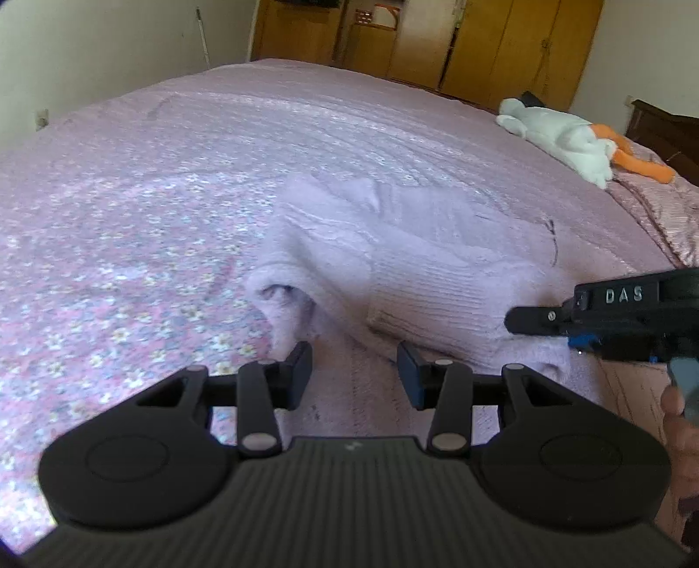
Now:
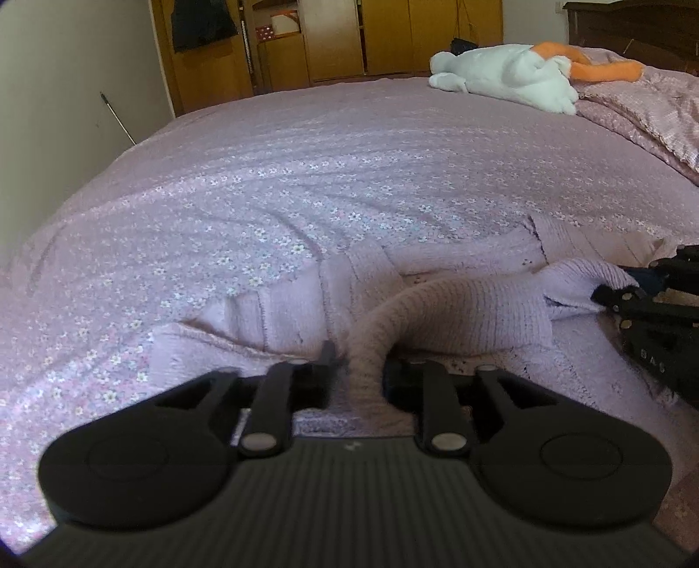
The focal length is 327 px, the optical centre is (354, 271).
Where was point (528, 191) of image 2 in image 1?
[553, 212]
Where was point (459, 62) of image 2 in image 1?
[526, 113]
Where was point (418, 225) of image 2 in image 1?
[483, 197]
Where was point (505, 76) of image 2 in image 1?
[560, 138]
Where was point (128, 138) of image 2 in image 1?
[205, 60]
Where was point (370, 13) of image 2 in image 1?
[464, 39]
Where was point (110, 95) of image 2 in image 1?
[204, 13]
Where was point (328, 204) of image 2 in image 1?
[425, 164]
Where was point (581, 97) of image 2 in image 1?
[614, 179]
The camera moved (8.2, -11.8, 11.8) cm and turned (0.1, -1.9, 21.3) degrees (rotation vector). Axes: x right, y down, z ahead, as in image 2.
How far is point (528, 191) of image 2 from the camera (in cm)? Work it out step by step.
In image 1: (553, 212)
Lens distortion: too large to triangulate
Depth by eye ≈ 32.7 cm
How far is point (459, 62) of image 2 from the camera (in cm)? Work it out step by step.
In image 1: (526, 113)
Lens distortion: too large to triangulate
Depth by eye ≈ 91.2 cm
